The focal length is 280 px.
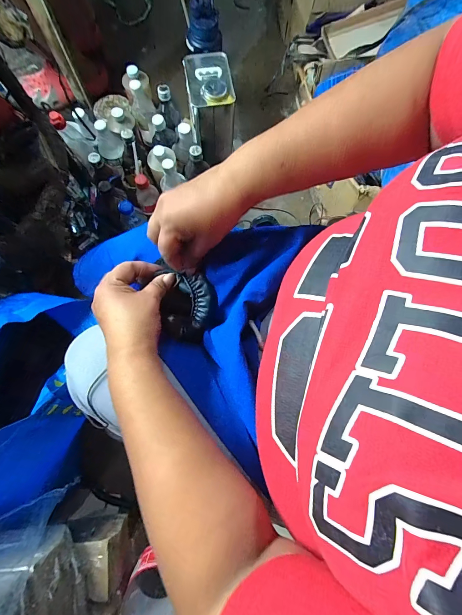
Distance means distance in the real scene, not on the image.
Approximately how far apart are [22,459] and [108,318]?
1.181 feet

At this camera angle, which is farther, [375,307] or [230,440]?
[230,440]

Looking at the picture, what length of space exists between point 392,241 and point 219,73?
0.760 metres

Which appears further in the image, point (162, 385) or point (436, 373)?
point (162, 385)

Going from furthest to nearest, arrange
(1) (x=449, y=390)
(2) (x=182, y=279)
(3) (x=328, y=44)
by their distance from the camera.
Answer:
1. (3) (x=328, y=44)
2. (2) (x=182, y=279)
3. (1) (x=449, y=390)

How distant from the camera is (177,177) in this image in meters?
0.721

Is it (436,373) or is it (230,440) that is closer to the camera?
(436,373)

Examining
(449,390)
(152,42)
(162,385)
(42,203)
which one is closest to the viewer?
(449,390)

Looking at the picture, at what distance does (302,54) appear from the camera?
0.805 meters

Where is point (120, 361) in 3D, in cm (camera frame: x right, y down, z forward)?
(-10.0, 4.9, 25.9)

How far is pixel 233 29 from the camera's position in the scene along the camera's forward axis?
99.4 cm

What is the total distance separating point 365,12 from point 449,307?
1.033m

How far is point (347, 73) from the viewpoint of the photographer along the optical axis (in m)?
0.685

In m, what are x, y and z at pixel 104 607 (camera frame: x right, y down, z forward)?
(-0.203, 0.485, 0.458)

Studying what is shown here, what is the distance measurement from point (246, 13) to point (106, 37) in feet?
1.676

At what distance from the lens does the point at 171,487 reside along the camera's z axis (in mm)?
205

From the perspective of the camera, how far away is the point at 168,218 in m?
0.280

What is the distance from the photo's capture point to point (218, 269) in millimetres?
346

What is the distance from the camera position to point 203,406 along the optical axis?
1.026 ft

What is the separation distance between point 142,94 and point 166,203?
667 millimetres

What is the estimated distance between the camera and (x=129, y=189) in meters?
0.733

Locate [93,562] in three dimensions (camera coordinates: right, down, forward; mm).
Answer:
(-226, 420, 468)

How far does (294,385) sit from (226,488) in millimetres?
96
